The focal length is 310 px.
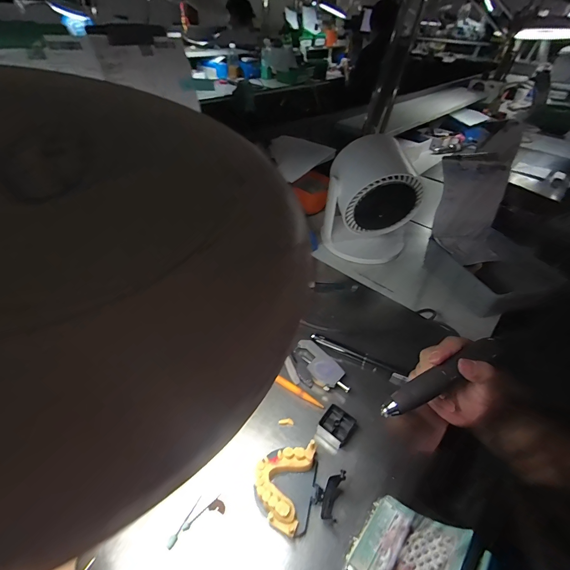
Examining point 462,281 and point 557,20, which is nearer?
point 462,281

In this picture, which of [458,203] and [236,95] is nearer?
[458,203]

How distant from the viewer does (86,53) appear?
1.310 ft

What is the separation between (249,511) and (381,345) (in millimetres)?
269

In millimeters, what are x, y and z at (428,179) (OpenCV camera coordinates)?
(442, -326, 948)

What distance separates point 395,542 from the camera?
0.276 meters

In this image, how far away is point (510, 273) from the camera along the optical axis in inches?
23.00

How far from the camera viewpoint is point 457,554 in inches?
9.30

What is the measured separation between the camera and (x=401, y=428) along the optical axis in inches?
15.86

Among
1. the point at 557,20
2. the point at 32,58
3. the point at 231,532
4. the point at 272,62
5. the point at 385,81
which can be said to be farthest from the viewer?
the point at 272,62

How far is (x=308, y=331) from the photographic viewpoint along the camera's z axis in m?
0.471

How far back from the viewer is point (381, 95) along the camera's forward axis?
712 millimetres

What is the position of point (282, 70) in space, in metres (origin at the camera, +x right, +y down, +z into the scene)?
(-0.013, -1.414, 2.030)

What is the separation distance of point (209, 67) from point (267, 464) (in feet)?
7.571

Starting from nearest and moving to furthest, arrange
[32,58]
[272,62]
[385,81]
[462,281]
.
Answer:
[32,58] < [462,281] < [385,81] < [272,62]

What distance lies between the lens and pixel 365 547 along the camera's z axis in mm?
280

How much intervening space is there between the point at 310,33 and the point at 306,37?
3.3cm

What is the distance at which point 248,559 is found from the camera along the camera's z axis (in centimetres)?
27.6

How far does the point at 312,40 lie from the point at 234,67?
2.415 feet

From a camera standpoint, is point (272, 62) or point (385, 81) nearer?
point (385, 81)

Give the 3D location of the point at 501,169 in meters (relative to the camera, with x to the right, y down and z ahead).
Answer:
(0.406, -0.218, 0.578)

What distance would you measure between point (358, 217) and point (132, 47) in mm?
450

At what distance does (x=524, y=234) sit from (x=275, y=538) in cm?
87.8
